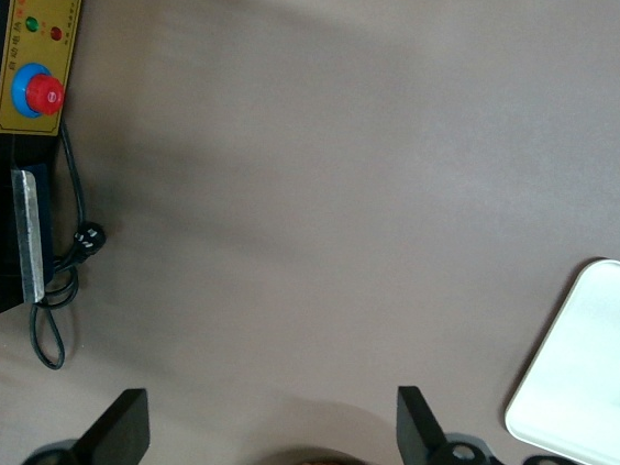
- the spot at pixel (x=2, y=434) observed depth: 63.0 cm
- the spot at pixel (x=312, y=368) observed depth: 55.7 cm
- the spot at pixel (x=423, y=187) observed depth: 50.4 cm
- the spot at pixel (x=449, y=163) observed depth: 49.7 cm
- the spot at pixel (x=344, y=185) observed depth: 51.2 cm
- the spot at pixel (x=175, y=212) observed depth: 53.6 cm
